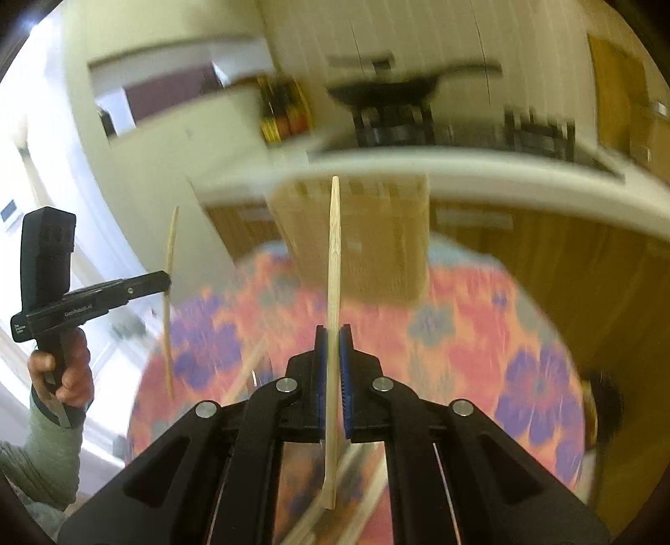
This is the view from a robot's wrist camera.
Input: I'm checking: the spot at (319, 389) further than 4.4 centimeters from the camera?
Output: Yep.
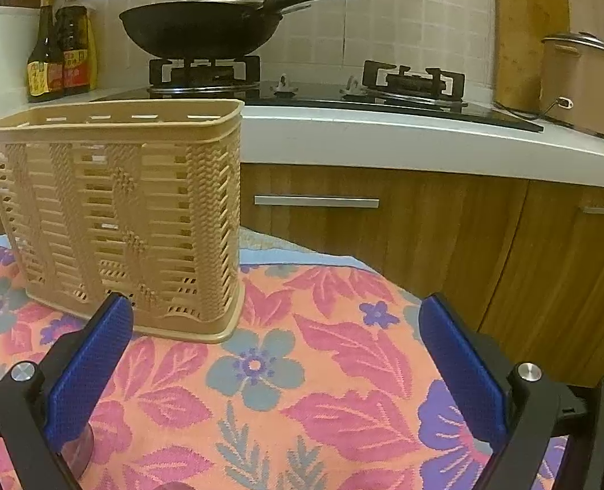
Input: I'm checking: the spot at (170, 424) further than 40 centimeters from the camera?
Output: Nope.
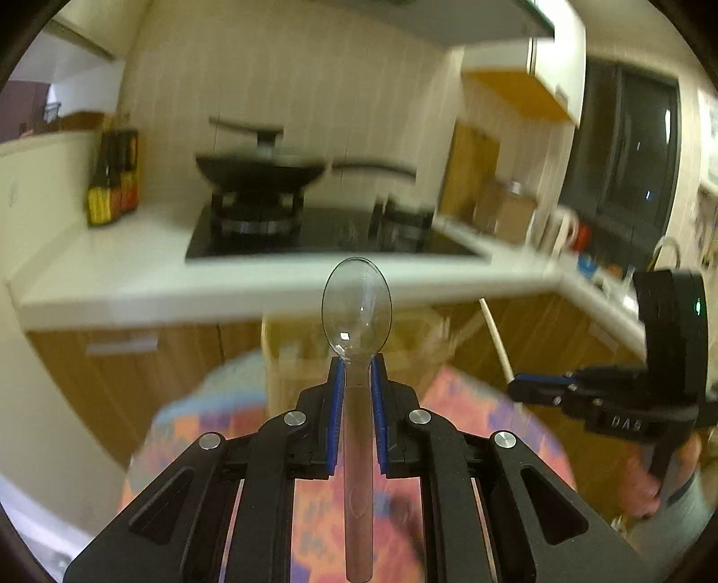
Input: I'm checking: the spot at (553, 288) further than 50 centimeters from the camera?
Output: Yep.
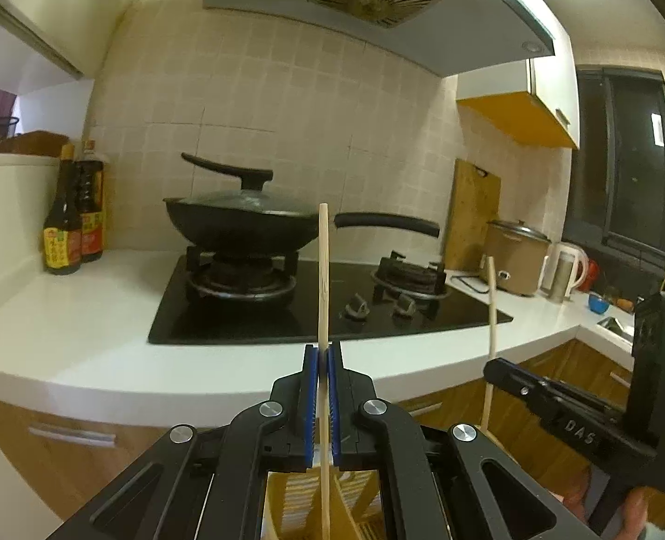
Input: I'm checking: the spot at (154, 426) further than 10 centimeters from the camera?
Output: Yep.
